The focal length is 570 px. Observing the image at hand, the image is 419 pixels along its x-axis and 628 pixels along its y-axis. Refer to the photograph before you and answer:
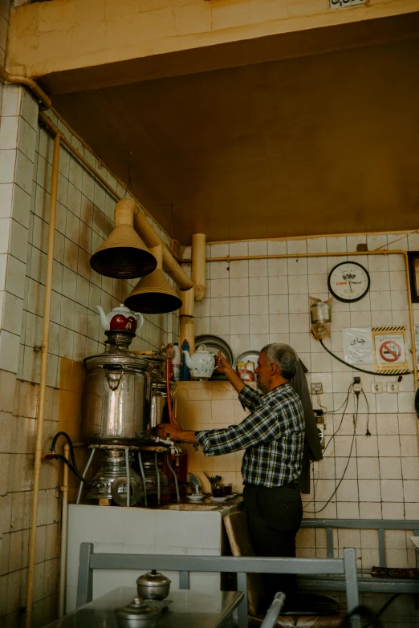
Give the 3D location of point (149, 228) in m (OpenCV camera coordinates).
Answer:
(-0.43, -0.61, 4.11)

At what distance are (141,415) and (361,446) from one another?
2.62 metres

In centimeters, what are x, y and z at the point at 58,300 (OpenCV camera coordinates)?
(-88, -8, 334)

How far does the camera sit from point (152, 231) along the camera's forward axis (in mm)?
4160

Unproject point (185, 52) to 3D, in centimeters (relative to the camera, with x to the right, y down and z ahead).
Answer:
(-12, -128, 279)

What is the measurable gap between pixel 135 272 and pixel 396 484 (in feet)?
10.3

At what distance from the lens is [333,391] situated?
527 centimetres

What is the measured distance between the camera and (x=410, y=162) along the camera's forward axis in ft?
13.9

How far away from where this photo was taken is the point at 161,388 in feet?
11.9

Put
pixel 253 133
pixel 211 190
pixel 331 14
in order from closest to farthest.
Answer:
pixel 331 14
pixel 253 133
pixel 211 190

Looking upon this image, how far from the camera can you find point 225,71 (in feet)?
10.5

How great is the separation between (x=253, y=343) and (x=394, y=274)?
1498mm

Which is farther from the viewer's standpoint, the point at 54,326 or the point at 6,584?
the point at 54,326

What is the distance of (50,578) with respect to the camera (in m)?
3.05

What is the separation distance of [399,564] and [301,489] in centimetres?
114

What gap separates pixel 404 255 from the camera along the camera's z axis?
5.46 m

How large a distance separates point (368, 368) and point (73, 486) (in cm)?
302

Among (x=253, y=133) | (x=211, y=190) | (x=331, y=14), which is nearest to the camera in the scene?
(x=331, y=14)

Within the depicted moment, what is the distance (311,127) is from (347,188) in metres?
1.00

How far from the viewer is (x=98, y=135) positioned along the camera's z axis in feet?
12.6

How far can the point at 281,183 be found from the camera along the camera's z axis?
4535 millimetres

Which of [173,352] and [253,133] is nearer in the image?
[253,133]

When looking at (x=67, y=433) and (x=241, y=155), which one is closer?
(x=67, y=433)
